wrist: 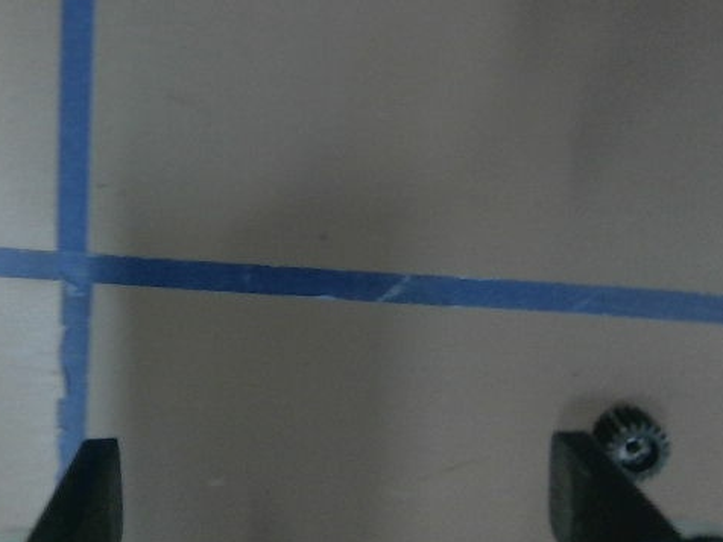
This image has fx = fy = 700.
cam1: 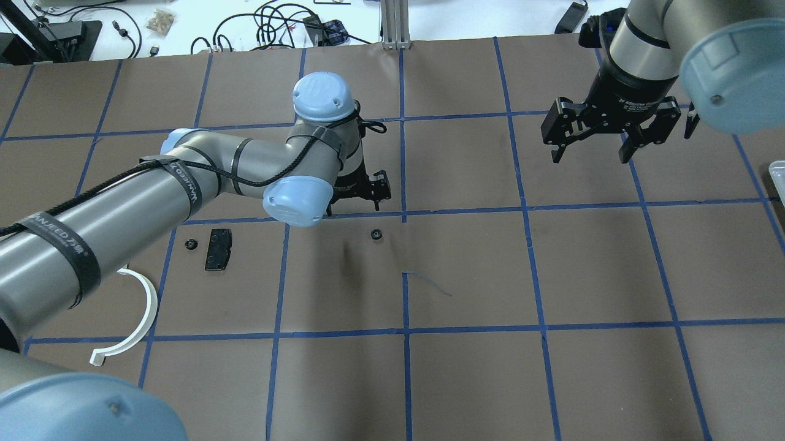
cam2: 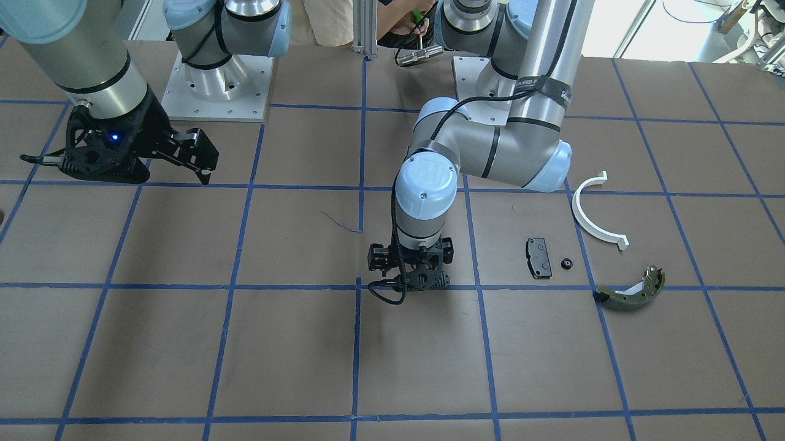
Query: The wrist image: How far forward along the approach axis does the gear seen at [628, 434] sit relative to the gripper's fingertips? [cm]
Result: 5.4cm
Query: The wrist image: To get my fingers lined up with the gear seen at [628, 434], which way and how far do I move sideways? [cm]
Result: Right by 9.6cm
